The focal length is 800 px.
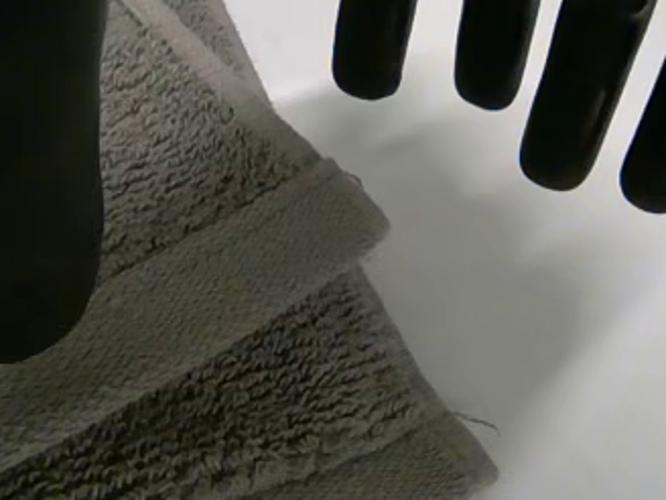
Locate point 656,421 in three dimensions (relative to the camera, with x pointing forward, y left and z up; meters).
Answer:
(0.182, -0.076, -0.040)

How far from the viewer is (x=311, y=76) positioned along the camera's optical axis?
0.215m

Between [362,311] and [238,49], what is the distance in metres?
0.085

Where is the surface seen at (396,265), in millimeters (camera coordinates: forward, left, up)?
(184, -15, -4)

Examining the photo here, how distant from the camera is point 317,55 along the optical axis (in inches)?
8.72

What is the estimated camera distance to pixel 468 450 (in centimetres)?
15.7

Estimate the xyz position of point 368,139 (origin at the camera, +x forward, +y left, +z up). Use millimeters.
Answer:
(207, -9, 28)

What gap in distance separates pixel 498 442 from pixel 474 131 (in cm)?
9.4

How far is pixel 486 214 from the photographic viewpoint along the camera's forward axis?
20.4cm

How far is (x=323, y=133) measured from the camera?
204 millimetres

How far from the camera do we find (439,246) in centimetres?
19.2

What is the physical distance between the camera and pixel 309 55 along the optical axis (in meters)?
0.220

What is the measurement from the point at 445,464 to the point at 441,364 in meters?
0.024

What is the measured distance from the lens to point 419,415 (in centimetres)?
15.6

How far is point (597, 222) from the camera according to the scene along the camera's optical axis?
21.8 centimetres
